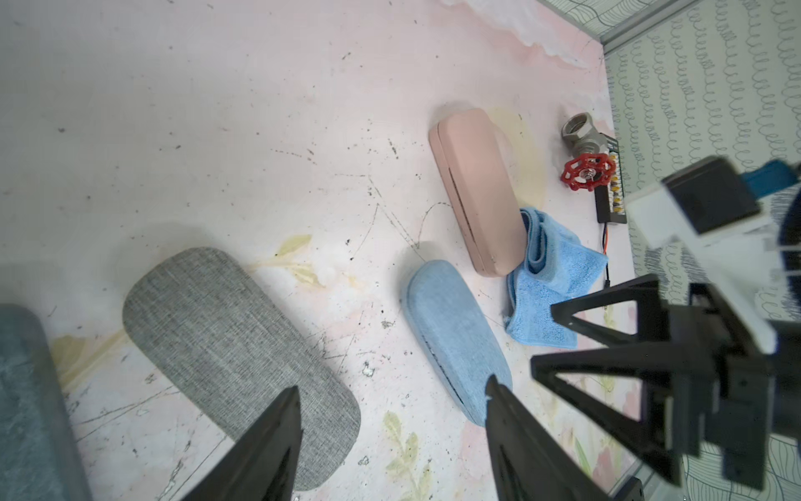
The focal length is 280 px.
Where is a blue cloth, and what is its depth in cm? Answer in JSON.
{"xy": [560, 270], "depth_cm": 33.2}
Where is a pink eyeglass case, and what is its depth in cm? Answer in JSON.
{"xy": [463, 141], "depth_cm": 28.0}
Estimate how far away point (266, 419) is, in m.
0.082
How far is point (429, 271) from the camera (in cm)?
23.2
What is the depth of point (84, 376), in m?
0.150
